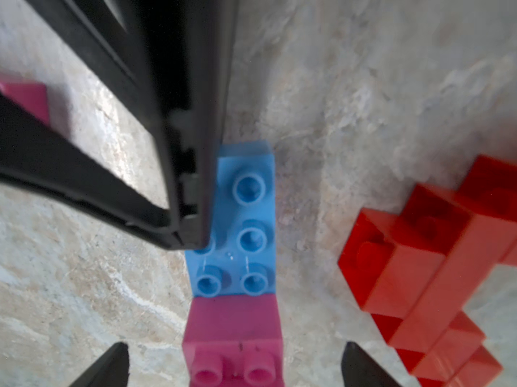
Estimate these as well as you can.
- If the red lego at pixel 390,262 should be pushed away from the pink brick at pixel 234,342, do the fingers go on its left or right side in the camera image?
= left
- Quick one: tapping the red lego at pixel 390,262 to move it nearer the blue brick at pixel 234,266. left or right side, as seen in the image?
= right
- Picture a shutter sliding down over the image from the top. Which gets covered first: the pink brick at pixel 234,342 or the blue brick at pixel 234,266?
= the blue brick
